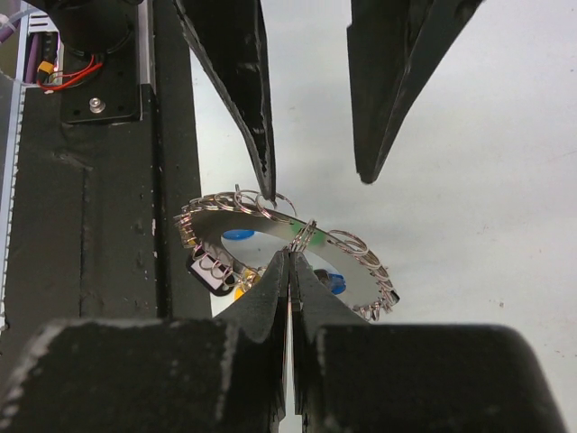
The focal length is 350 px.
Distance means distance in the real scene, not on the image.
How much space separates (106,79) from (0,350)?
25.4 centimetres

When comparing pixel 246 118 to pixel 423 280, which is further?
pixel 423 280

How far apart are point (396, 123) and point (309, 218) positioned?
0.652 ft

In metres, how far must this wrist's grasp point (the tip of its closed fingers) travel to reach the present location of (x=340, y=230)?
0.171

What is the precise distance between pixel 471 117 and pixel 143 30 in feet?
1.186

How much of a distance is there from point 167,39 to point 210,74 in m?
0.338

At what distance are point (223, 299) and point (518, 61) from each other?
0.413 metres

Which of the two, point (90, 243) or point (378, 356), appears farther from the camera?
point (90, 243)

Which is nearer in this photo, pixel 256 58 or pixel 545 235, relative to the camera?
pixel 256 58

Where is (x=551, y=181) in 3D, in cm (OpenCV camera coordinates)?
(26.0, -3.7, 35.0)

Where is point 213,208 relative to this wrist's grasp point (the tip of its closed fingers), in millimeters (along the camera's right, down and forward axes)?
(-41, -22, 36)

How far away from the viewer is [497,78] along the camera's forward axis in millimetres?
387

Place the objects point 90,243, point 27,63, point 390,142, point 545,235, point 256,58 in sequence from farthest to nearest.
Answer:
point 27,63, point 545,235, point 90,243, point 390,142, point 256,58

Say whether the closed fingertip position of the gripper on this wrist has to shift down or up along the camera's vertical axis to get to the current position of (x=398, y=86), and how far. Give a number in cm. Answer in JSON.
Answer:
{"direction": "up", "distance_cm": 6.0}

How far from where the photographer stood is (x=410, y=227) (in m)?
0.325

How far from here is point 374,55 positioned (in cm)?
12.5

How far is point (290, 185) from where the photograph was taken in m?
0.332

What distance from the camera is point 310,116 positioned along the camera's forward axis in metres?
0.356

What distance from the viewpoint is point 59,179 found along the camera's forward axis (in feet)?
1.032

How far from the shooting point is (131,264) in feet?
0.973

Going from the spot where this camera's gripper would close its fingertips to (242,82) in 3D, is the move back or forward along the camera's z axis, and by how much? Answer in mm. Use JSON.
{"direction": "back", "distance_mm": 45}

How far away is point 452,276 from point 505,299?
50 mm

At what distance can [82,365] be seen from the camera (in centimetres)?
3.2

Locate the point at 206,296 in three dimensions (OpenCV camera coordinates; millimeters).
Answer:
(-74, 66, 300)

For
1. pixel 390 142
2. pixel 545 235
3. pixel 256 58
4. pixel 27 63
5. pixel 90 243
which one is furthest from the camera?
pixel 27 63

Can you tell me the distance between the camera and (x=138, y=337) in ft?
0.110

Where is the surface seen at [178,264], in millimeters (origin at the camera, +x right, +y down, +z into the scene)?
(-99, 40, 306)
